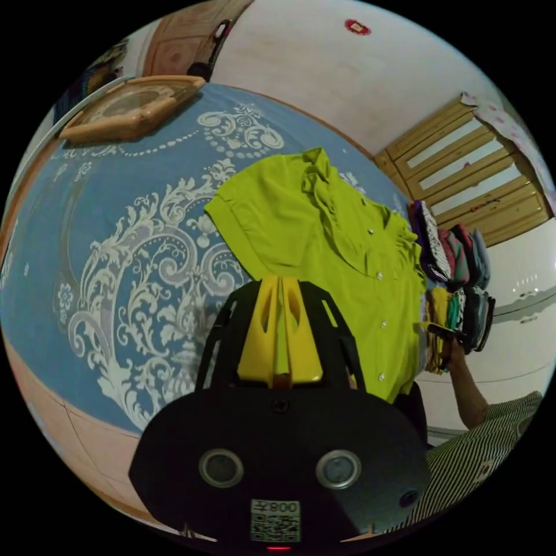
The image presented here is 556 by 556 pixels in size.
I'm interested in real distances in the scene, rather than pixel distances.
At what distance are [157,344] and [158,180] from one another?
314 millimetres

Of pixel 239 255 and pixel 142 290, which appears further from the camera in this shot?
pixel 239 255

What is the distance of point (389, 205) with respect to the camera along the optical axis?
65.7 cm

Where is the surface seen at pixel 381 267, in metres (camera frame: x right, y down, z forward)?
(0.339, -0.050, 0.478)

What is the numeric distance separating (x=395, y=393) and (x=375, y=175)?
1010mm

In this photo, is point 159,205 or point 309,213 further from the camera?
point 309,213

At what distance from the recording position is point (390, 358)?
0.42m

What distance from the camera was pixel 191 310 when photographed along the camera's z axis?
9.24 inches

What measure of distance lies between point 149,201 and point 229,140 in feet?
0.90

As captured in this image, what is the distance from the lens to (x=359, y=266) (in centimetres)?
42.6

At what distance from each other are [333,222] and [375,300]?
25.6 cm

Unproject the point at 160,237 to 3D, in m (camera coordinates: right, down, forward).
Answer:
(-0.205, -0.078, 0.231)

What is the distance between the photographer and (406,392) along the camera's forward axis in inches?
17.97

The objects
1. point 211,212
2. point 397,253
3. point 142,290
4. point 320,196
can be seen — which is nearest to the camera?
point 142,290

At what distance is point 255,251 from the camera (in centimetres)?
29.9

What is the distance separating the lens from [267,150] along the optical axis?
1.238ft

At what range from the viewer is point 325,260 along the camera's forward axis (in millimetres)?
360

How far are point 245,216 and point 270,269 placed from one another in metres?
0.12

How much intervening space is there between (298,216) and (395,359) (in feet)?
1.77

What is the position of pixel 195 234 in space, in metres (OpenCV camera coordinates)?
(-0.149, -0.085, 0.260)

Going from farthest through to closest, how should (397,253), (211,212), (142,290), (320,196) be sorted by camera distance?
1. (397,253)
2. (320,196)
3. (211,212)
4. (142,290)

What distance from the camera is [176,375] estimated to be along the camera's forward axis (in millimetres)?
200

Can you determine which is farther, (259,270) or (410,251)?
(410,251)
